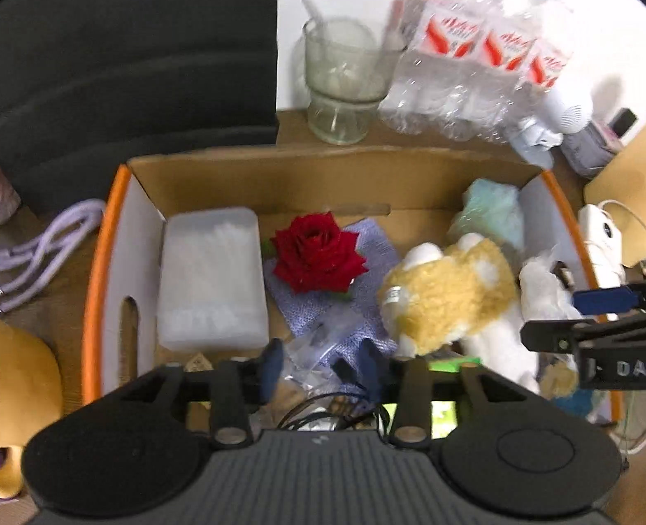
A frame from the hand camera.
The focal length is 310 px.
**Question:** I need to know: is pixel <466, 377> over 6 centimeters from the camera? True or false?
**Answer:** True

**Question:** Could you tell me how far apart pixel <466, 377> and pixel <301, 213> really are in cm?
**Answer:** Approximately 17.9 centimeters

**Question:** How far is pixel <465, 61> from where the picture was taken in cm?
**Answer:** Approximately 20.8 centimeters

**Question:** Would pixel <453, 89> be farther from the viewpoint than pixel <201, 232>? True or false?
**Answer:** True

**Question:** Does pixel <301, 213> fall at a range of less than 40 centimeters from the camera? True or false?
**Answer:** True

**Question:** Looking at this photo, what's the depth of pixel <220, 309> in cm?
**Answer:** Approximately 15.9 centimeters

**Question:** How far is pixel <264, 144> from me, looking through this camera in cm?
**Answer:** Approximately 20.0 centimeters

